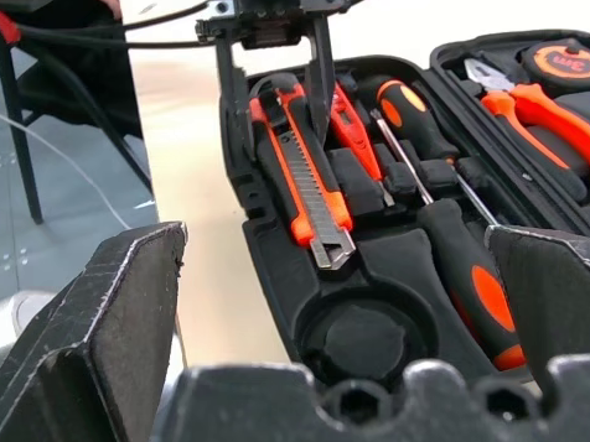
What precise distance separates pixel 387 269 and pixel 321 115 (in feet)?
0.335

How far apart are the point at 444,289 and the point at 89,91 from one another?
98.2cm

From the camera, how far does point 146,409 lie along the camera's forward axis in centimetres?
7.4

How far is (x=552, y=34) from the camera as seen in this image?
36.1cm

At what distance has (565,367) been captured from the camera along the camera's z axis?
5.2 centimetres

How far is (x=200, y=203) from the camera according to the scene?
0.289 meters

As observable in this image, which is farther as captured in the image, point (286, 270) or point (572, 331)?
point (286, 270)

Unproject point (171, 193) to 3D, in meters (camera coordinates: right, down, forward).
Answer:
(-0.072, -0.017, 0.296)

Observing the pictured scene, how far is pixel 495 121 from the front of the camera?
0.282m

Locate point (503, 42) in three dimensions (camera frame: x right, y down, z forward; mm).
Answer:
(155, -132, 359)

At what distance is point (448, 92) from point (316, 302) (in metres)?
0.180

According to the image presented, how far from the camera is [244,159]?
26.7 centimetres

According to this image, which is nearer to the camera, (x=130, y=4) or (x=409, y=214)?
(x=409, y=214)

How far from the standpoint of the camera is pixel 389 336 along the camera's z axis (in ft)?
0.655

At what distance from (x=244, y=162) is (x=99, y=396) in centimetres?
21.0

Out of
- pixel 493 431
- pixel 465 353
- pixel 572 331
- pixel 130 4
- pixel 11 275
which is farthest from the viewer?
pixel 11 275

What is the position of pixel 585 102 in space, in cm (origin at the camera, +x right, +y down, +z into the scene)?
(18.0, -7.4, 29.9)

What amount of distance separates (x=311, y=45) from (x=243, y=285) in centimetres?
13.5

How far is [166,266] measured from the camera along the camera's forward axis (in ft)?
0.301

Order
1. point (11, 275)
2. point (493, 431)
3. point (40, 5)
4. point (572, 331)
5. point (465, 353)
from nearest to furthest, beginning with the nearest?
point (493, 431), point (572, 331), point (465, 353), point (40, 5), point (11, 275)

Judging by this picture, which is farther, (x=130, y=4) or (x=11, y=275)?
(x=11, y=275)

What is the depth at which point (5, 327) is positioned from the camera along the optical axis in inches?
14.54

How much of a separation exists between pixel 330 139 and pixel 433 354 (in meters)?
0.155
